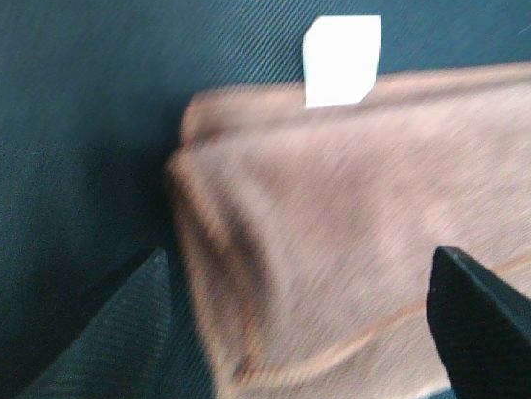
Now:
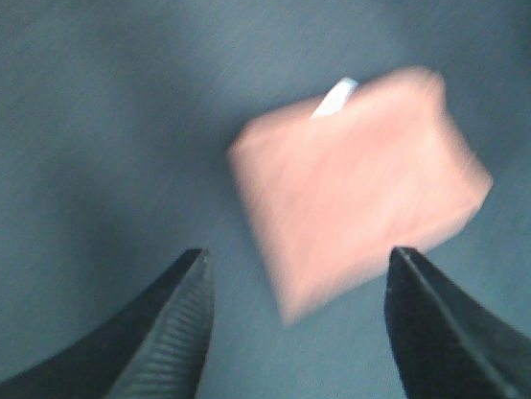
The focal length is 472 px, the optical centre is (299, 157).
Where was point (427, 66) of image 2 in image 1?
out of view
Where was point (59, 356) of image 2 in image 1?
on the gripper
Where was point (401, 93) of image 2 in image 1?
out of view
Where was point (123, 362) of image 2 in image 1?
on the gripper
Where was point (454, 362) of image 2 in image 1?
on the gripper
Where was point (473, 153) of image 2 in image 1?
out of view
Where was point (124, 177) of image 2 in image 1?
[230, 72]
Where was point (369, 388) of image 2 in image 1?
out of view
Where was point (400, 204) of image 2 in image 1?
out of view
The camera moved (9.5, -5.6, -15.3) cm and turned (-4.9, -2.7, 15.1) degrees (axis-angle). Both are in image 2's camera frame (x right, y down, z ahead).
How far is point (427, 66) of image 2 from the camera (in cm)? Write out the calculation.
Match in image 1: out of view, so can't triangulate
Estimated depth ≈ 41.5 cm
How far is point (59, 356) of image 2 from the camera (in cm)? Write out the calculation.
Match in image 1: it moves with the camera, so can't triangulate
Estimated depth ≈ 7.2 cm
